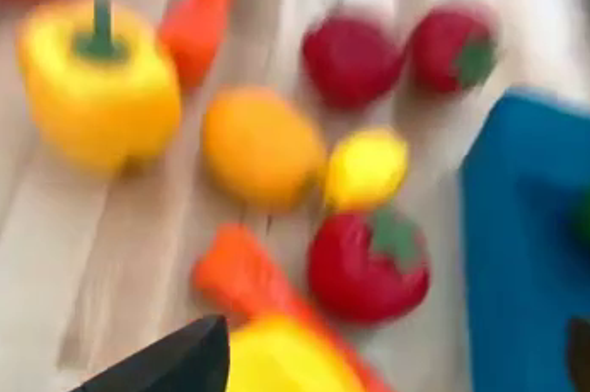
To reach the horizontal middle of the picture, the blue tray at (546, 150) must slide left.
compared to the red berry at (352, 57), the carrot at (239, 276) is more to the left in this shot.
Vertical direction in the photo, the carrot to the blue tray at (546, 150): up.
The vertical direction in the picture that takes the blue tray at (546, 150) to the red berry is up.
